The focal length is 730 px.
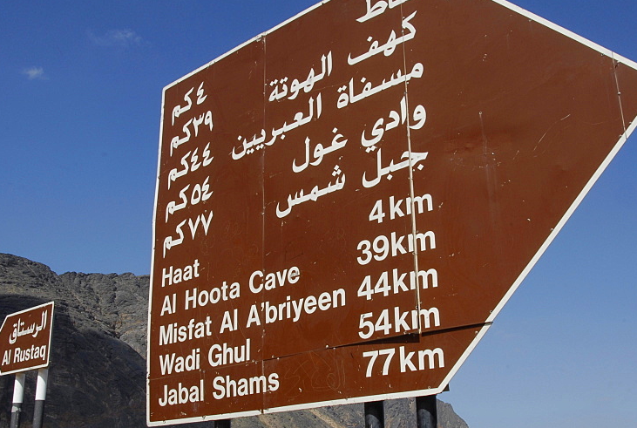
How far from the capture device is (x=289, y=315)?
5.45 meters

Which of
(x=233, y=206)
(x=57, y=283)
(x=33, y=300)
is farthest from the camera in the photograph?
(x=57, y=283)

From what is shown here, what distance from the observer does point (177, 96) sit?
7.47 metres

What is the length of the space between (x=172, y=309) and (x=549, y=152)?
3827 millimetres

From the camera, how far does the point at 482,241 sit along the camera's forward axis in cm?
437

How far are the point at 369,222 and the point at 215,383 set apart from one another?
2.02 metres

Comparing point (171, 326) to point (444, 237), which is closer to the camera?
point (444, 237)

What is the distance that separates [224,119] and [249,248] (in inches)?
54.1

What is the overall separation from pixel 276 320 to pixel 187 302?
4.25 feet

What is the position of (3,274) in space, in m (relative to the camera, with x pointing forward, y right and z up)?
(60.31, -25.76, -4.93)

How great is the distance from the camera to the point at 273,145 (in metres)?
6.05

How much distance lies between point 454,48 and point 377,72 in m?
0.66

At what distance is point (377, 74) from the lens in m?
5.36

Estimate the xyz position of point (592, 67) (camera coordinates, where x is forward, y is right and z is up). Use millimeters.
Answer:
(4303, 1605, 858)

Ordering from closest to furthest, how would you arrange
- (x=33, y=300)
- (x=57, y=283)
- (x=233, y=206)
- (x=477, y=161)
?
(x=477, y=161) < (x=233, y=206) < (x=33, y=300) < (x=57, y=283)

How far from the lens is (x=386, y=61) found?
210 inches

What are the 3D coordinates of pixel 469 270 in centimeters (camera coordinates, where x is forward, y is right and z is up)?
(437, 90, -34)

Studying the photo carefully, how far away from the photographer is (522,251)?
4176 millimetres

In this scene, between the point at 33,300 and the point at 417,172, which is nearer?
the point at 417,172

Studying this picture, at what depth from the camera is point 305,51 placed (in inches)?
237

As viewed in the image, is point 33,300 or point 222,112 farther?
point 33,300

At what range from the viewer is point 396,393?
4.50 metres

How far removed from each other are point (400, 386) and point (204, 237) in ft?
8.81
